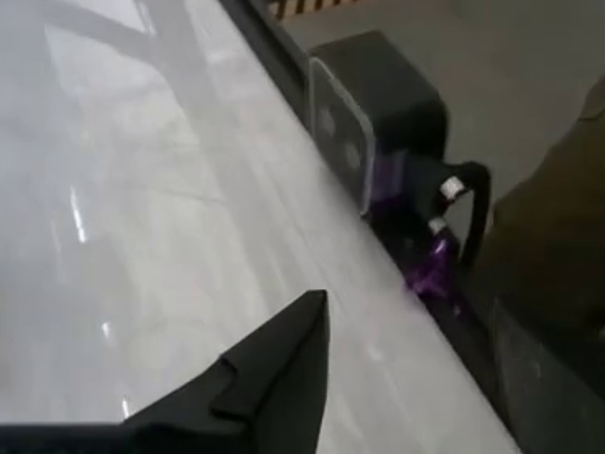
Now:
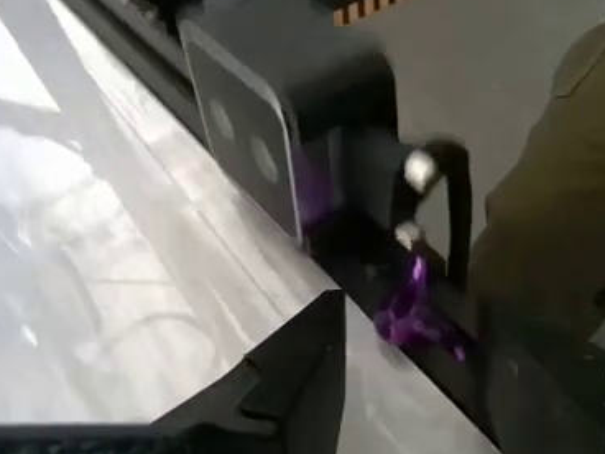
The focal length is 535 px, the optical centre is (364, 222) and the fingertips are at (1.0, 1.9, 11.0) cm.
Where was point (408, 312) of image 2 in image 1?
[428, 274]
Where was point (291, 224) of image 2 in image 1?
[361, 201]
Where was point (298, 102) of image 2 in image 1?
[381, 130]
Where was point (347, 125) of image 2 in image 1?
[411, 149]
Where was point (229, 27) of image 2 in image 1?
[345, 66]
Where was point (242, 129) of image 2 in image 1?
[340, 132]
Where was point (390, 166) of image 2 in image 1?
[433, 181]
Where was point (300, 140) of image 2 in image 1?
[379, 153]
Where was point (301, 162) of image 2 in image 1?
[377, 165]
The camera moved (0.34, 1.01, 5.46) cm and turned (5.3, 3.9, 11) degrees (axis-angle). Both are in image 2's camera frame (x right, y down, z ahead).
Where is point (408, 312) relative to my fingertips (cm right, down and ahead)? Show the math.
Match in image 1: (428, 274)
Lens distortion: small
Corrected for the turn = (428, 274) rotated by (-5.3, -3.9, -11) degrees = (406, 314)
Disparity in x = 406 - 408 = -2 px, too small to triangulate
Estimated depth ~ 11.5 cm
Right of the camera = (x - centre x) * depth / focal length = (408 - 364) * 11.5 / 535 = 0.9 cm
Down from the camera = (y - centre y) * depth / focal length = (312 - 222) * 11.5 / 535 = 1.9 cm
Offset = (right, down, depth) - fingertips = (0.9, 1.9, 11.5) - (1.0, 1.9, 11.0) = (-0.1, 0.0, 0.5) cm
Is that point where the fingertips would close? maybe
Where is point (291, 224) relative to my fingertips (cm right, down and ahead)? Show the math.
Match in image 1: (361, 201)
Lens distortion: small
Corrected for the turn = (361, 201) rotated by (-5.3, -3.9, -11) degrees = (325, 255)
Disparity in x = 325 - 291 = 34 px
Pixels from centre = 325 - 364 = -39 px
Depth = (focal length * move right - pixels from centre * move ahead) / disparity = (535 * 0.34 - (-39) * 5.46) / 34 = (181.9 - (-212.94)) / 34 = 394.84 / 34 = 11.6 cm
Right of the camera = (x - centre x) * depth / focal length = (291 - 364) * 11.6 / 535 = -1.6 cm
Down from the camera = (y - centre y) * depth / focal length = (224 - 222) * 11.6 / 535 = 0.0 cm
Offset = (right, down, depth) - fingertips = (-1.6, 0.0, 11.6) - (1.0, 1.9, 11.0) = (-2.6, -1.9, 0.6) cm
Is that point where the fingertips would close? maybe
